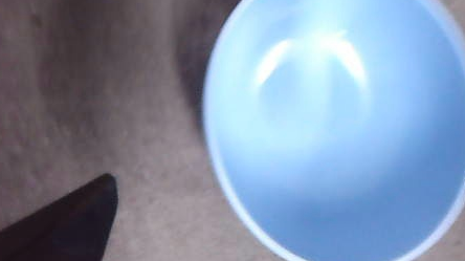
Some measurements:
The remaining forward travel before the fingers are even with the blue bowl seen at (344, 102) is 5.4 in.
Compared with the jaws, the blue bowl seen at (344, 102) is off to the right.
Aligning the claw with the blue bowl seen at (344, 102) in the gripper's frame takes 1.0 in right and 1.5 in down.
